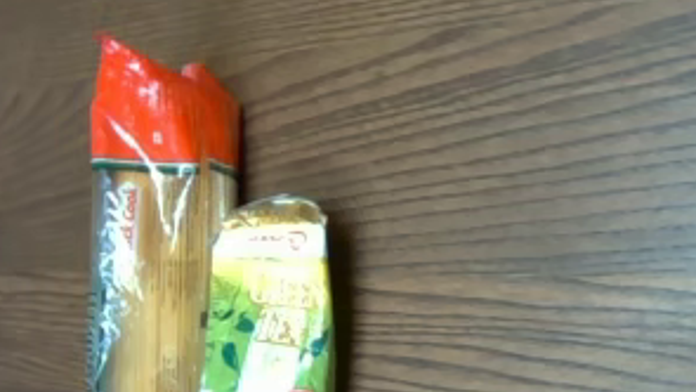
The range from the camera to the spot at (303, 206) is 37.0 cm.
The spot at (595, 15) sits 32.9 cm from the camera.
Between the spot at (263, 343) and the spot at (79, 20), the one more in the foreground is the spot at (263, 343).
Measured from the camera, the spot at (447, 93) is 36.6 cm away.
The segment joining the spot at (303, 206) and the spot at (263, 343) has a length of 6.6 cm.
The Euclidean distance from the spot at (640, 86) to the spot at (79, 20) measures 37.0 cm.
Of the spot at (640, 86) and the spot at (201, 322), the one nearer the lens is the spot at (640, 86).
